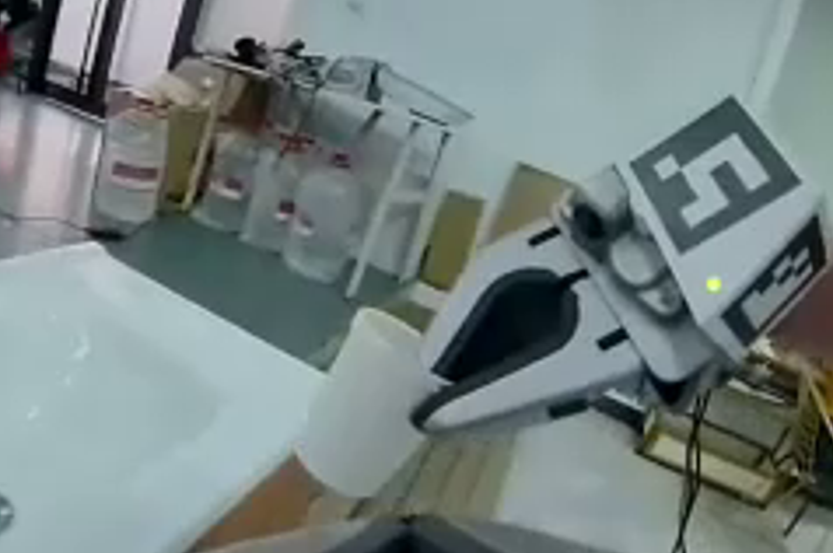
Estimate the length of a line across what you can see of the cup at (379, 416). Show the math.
Real span ~ 5.3 cm
Endpoints: (324, 386), (423, 440)
Span in the image = sqrt((423 - 324)**2 + (440 - 386)**2) = 113 px
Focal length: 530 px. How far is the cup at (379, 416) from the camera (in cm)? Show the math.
Distance = focal length * real span / span in the image = 530 * 5.3 / 113 = 24.9 cm
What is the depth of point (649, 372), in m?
0.202
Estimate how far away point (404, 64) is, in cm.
245.6
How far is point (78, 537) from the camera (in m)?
0.285
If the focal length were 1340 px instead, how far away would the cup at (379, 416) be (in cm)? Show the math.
Distance = focal length * real span / span in the image = 1340 * 5.3 / 113 = 62.8 cm
